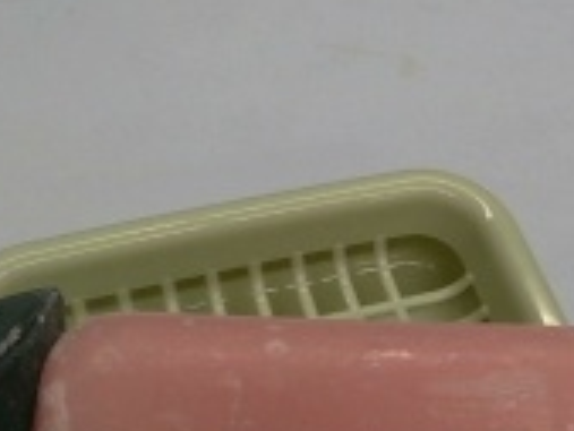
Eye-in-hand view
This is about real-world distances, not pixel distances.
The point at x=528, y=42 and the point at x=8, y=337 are 0.21 metres apart.
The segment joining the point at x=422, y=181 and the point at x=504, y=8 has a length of 0.12 metres.
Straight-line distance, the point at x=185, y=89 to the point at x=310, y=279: 0.09 metres.
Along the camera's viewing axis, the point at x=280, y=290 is 0.17 metres out.
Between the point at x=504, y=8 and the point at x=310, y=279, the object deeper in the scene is the point at x=504, y=8.
